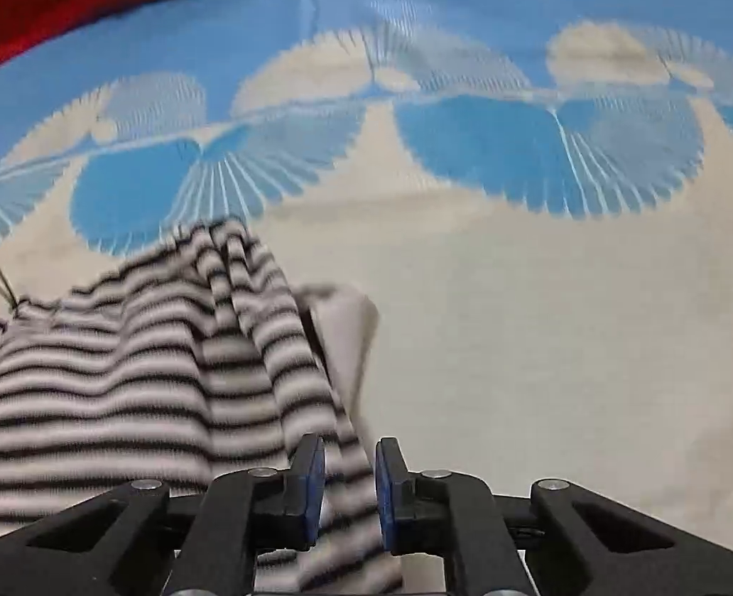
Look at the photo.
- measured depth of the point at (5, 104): 0.62m
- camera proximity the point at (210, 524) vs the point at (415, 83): the point at (210, 524)
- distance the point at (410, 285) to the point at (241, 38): 0.44m
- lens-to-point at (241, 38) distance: 0.58m
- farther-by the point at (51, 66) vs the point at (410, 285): 0.35m
